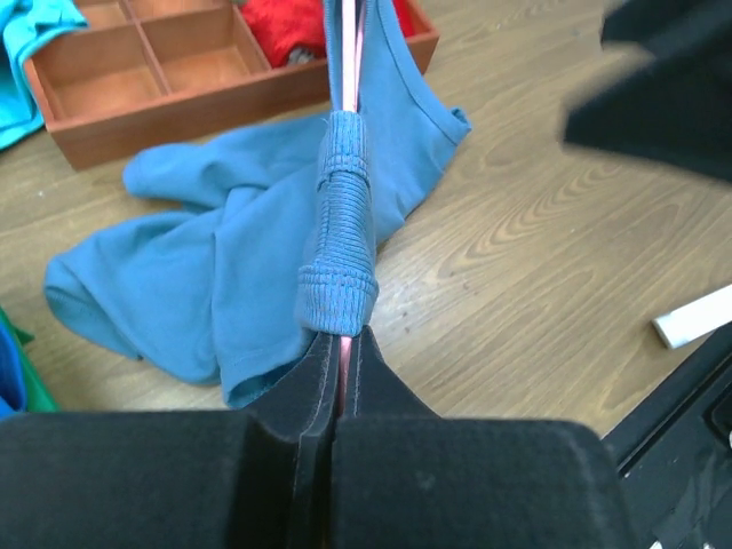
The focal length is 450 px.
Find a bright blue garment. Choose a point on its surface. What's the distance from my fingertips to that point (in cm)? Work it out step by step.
Where the fingertips would meet: pixel (349, 336), depth: about 14.9 cm
Bright blue garment: pixel (191, 291), depth: about 33.0 cm
Forward = object depth - fingertip depth = 33.0 - 14.9 = 18.1 cm
Right of the fingertips: about -12.5 cm
Down from the fingertips: about -1.1 cm
Distance = sqrt(forward^2 + right^2 + down^2) = sqrt(18.1^2 + (-12.5)^2 + (-1.1)^2) = 22.0 cm
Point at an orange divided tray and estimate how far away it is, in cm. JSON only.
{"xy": [199, 77], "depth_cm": 41.4}
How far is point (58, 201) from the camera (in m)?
0.348
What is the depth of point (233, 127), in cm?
40.4
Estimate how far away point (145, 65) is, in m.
0.404
